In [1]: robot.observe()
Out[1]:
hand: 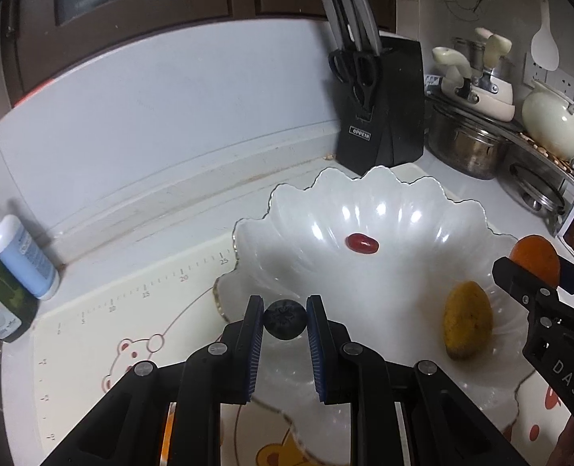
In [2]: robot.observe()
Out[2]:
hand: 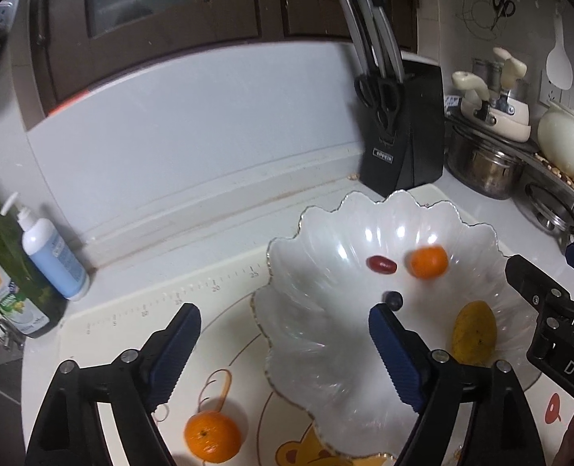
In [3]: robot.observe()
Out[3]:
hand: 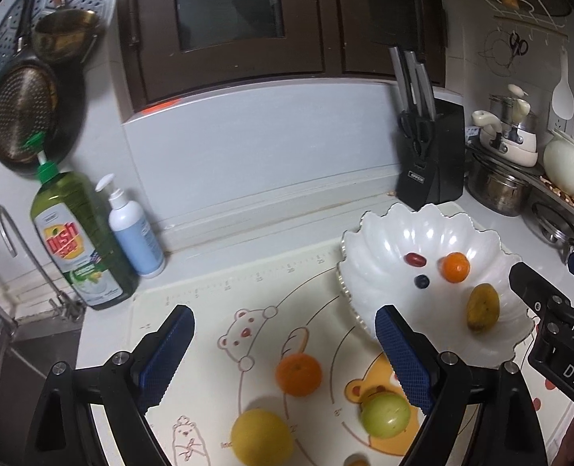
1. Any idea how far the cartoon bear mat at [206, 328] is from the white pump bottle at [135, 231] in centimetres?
18
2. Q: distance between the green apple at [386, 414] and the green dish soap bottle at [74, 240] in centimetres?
41
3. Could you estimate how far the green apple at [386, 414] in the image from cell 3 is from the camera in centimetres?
16
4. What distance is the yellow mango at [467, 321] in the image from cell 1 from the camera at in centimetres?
15
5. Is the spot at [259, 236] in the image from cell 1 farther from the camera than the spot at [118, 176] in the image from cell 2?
Nope.
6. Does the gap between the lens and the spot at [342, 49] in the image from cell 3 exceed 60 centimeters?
Nope.
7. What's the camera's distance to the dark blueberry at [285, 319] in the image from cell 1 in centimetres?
11
